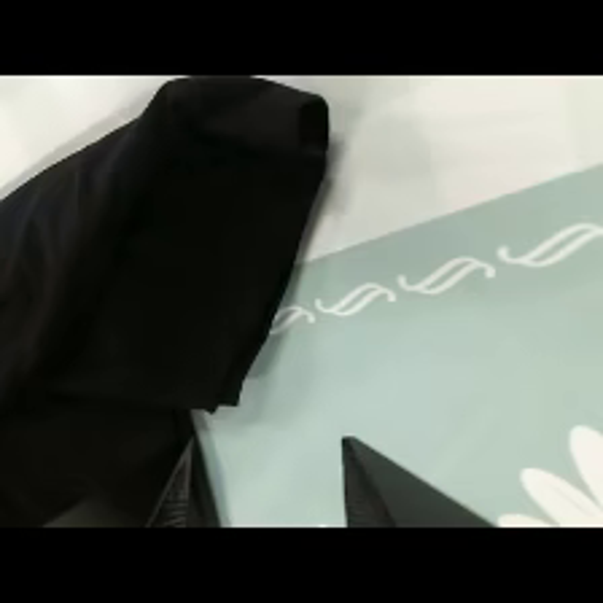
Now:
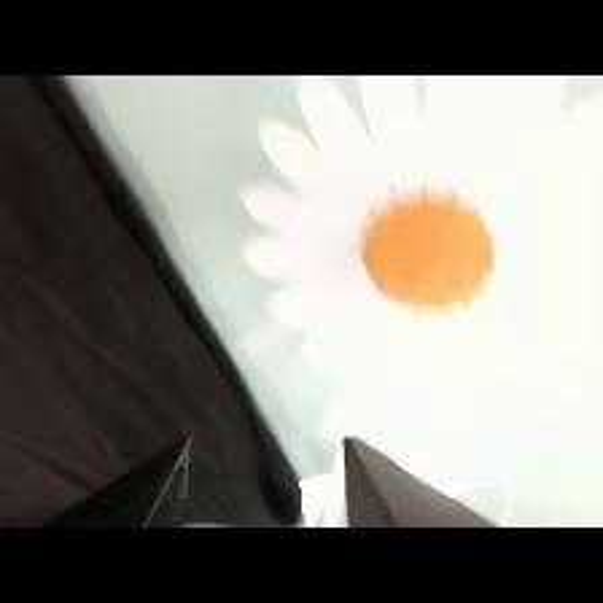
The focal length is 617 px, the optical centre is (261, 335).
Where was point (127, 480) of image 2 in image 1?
on the gripper
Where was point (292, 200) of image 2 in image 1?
[560, 488]
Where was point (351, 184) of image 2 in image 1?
out of view
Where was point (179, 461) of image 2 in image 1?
on the gripper
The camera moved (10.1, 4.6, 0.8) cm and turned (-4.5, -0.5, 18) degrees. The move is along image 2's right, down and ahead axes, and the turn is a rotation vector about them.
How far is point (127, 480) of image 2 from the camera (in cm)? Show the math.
Match in image 1: it moves with the camera, so can't triangulate
Depth ≈ 15.5 cm
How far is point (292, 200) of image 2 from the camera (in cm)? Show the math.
Match in image 1: (560, 488)
Lens distortion: small
Without the rotation = (560, 488) rotated by (4.5, 0.5, -18) degrees = (589, 339)
Shift in x = 589 − 292 = 297 px
Pixels from centre = 589 − 261 = 328 px
Depth = (focal length × move right − pixels from centre × move ahead) / shift = (617 × 10.1 − 328 × 0.8) / 297 = (6231.7 − 262.4) / 297 = 5969.3 / 297 = 20.1 cm
